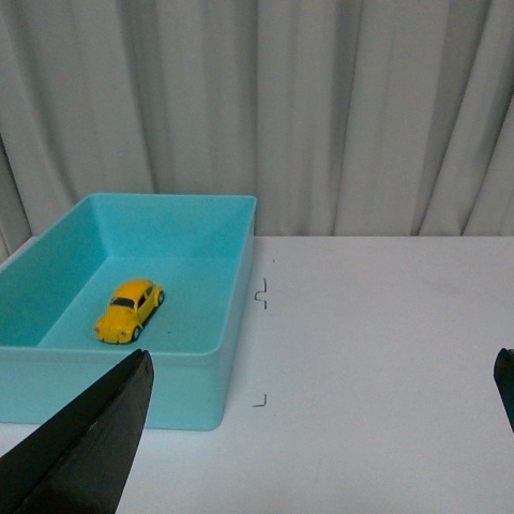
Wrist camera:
With the gripper as reference, the yellow beetle toy near x=131, y=308 sits to the left.
The remaining forward travel before the fingers are even with the yellow beetle toy near x=131, y=308 is 30 cm.
